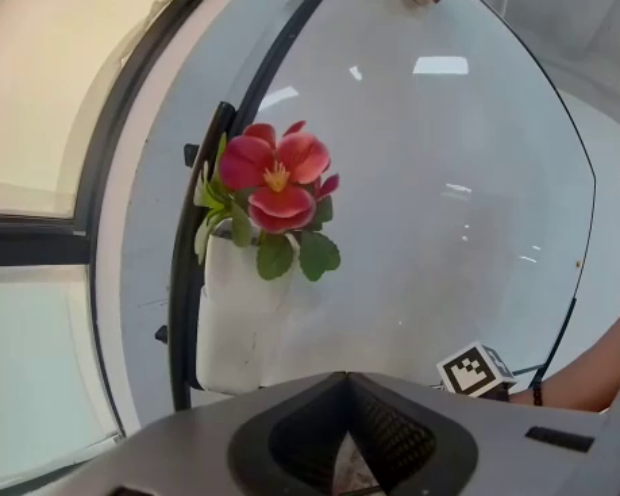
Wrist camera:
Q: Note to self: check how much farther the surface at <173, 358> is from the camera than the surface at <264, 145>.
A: 9.2 centimetres
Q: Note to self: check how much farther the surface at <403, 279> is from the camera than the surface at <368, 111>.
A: 3.6 centimetres
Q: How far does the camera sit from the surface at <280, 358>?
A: 24.1 centimetres
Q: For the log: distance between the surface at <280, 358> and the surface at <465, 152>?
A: 39.3 centimetres
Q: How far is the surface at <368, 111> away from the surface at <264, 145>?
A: 16.8 centimetres
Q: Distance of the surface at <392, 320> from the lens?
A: 25.7 centimetres
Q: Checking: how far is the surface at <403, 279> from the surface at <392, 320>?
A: 6.3 centimetres
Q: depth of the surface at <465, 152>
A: 23.6 centimetres
